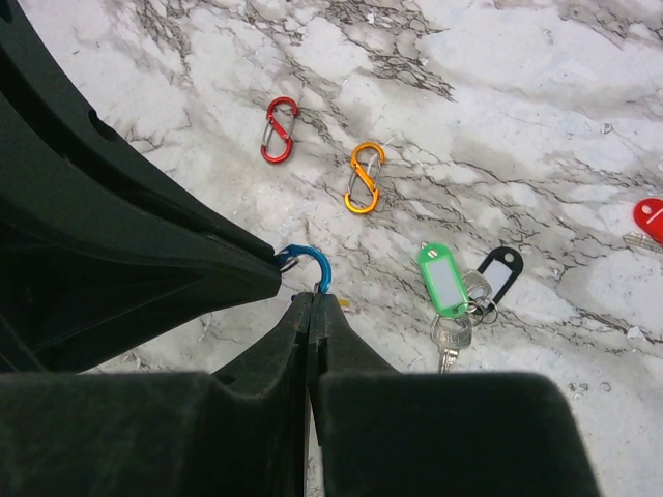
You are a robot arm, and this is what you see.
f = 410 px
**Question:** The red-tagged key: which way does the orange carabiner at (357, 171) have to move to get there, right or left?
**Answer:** Right

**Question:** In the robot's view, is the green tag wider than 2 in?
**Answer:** No

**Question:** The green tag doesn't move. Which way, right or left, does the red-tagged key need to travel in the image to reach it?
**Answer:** Left

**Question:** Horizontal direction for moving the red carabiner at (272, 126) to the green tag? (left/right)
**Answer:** Right

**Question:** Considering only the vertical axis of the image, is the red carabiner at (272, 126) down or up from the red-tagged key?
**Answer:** Up

